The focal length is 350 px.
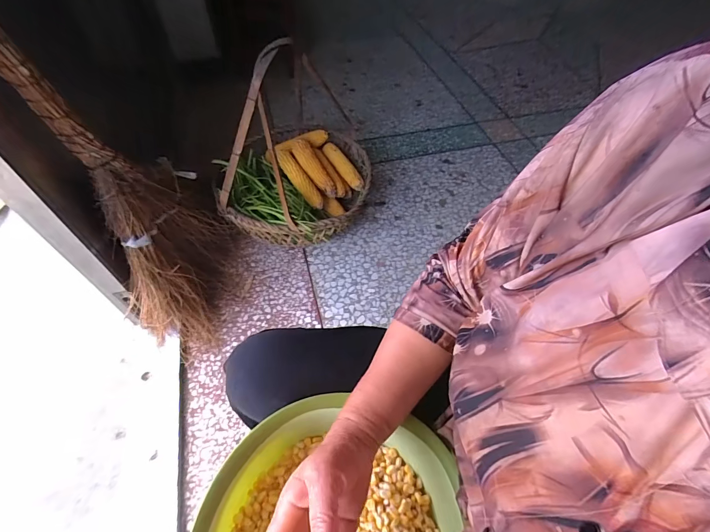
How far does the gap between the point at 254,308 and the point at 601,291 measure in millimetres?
855

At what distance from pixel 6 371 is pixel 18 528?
1.201 ft

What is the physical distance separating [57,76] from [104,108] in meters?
0.170

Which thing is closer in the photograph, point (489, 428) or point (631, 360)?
point (631, 360)

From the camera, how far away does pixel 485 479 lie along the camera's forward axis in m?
0.260

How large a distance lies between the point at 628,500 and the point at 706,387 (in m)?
0.077

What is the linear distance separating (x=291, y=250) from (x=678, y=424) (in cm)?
97.0

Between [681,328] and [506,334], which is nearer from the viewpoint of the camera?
[681,328]

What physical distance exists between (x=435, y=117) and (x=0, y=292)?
1.636m

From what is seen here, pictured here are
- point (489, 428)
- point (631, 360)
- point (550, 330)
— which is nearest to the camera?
point (631, 360)

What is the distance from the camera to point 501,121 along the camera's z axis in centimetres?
162.3

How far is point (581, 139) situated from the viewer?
224mm

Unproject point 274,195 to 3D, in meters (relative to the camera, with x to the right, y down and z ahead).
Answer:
(-0.237, -0.208, 1.030)

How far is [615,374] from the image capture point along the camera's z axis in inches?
7.67

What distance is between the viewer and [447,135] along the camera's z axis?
1.489 metres

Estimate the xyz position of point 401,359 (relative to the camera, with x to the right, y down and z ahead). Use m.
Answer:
(0.049, 0.100, 0.374)

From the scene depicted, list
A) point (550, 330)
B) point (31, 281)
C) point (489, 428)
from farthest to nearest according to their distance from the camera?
point (31, 281) > point (489, 428) > point (550, 330)

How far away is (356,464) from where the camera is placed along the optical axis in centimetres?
31.0

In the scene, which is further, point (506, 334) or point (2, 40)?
point (2, 40)

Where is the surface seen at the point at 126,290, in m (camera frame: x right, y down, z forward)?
(-0.481, 0.051, 0.742)

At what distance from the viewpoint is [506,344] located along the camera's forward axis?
264 mm

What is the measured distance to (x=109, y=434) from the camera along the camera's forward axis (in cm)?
77.9

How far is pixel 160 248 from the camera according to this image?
31.21 inches
